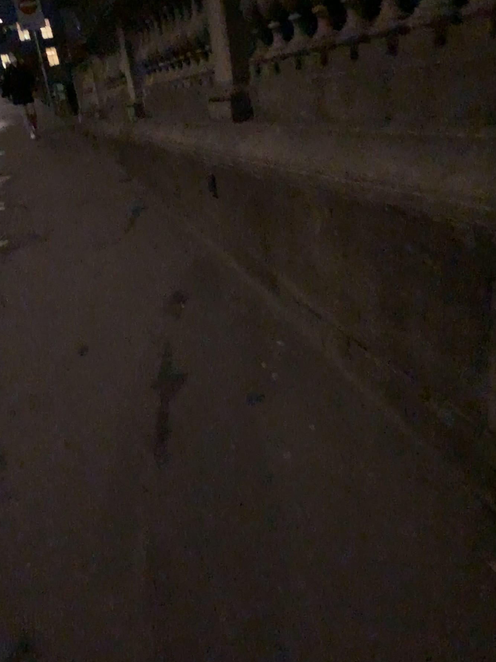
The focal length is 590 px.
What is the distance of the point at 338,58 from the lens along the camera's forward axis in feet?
7.51

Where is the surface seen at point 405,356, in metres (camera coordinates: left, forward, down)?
(-0.51, 1.91, 0.08)

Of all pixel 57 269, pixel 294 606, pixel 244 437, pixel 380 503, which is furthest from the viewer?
pixel 57 269

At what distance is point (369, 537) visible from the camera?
165 centimetres

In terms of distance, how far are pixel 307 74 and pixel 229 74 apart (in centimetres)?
88

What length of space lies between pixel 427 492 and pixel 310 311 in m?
1.03

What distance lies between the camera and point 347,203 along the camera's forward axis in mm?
2010

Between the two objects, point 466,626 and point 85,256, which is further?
point 85,256

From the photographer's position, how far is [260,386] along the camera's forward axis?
237 centimetres

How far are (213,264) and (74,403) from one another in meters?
1.52

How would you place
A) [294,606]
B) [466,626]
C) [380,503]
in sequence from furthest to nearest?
[380,503] → [294,606] → [466,626]

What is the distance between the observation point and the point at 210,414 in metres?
2.25

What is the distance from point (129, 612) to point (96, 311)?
2049mm

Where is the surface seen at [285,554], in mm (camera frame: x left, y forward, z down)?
(-105, 1643, 617)

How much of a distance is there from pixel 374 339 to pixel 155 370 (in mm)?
1028

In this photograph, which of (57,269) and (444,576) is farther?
(57,269)

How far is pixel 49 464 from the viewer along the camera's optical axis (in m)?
2.11

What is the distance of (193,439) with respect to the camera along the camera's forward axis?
213 cm

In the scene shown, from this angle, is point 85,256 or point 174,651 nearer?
point 174,651

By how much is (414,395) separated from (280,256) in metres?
1.05

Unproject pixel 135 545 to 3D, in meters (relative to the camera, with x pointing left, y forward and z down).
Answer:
(0.33, 1.74, 0.63)

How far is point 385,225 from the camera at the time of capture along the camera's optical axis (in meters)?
1.82

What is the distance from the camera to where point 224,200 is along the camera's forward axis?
3.39 m
